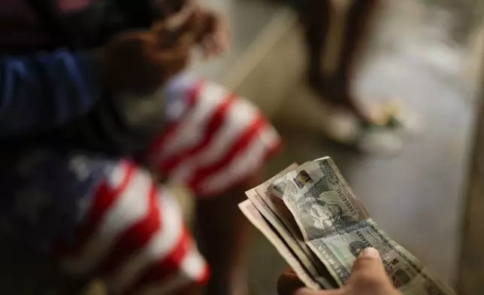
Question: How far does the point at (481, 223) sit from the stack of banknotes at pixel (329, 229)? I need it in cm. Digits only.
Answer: 27.6

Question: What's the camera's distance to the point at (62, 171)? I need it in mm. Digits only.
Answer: 799

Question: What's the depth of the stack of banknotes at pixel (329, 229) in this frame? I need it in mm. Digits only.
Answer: 541

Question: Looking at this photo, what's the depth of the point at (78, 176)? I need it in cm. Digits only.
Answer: 79.6

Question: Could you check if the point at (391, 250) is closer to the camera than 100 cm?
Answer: yep

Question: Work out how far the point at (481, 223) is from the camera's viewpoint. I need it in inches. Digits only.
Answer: 30.2

